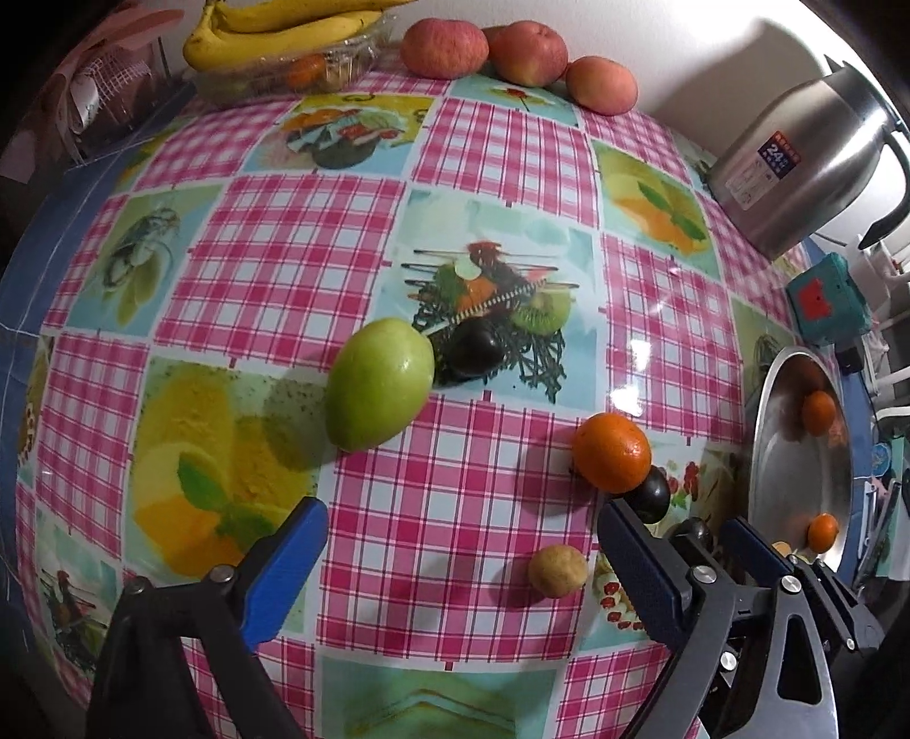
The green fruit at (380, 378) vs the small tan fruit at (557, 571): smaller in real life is the small tan fruit.
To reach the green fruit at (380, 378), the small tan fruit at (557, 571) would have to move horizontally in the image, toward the left.
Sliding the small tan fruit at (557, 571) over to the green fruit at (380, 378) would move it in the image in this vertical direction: up.
